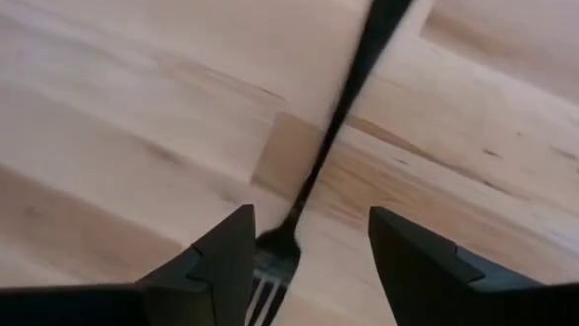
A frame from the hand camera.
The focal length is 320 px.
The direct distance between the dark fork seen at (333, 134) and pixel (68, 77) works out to 135 millimeters.
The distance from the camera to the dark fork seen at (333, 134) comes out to 149 millimeters.
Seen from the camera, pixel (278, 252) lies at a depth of 161 millimeters.
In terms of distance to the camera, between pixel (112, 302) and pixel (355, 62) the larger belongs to pixel (355, 62).
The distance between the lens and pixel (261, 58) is 147 millimeters.
